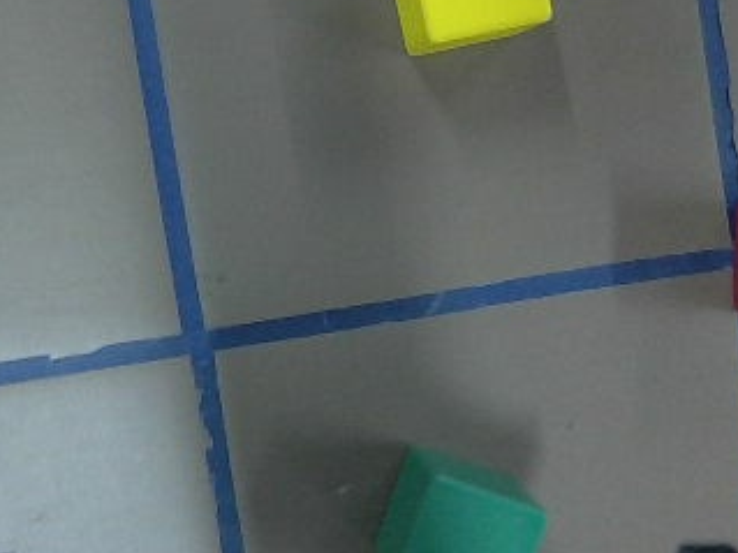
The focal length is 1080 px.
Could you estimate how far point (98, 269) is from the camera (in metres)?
0.449

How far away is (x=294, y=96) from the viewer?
450 millimetres

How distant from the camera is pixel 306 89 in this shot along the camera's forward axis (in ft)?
1.476

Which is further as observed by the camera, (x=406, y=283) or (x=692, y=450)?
(x=692, y=450)

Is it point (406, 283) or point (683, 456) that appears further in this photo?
point (683, 456)

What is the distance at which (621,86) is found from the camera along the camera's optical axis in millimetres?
470

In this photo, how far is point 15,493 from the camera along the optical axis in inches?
17.99

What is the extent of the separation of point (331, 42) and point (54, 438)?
20.4 centimetres

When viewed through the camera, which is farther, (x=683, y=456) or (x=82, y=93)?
(x=683, y=456)

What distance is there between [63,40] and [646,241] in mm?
263

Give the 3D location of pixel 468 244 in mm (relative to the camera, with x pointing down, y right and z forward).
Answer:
(-14, 42, 471)

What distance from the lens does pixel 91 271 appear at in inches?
17.65

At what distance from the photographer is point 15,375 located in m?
0.449

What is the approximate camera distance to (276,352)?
465mm

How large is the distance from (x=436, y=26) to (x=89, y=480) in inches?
9.36

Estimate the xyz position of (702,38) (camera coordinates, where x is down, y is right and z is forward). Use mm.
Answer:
(-103, 142, 472)

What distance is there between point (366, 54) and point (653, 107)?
0.126 m

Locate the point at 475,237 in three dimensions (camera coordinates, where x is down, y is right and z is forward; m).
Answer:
(-0.017, 0.045, 0.471)

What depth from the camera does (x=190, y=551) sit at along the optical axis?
472 millimetres

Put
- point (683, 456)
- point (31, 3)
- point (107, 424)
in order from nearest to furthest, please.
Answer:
point (31, 3), point (107, 424), point (683, 456)

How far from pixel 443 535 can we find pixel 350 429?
66 mm

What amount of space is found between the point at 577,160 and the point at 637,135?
0.028 m

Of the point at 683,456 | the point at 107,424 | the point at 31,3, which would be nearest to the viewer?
the point at 31,3
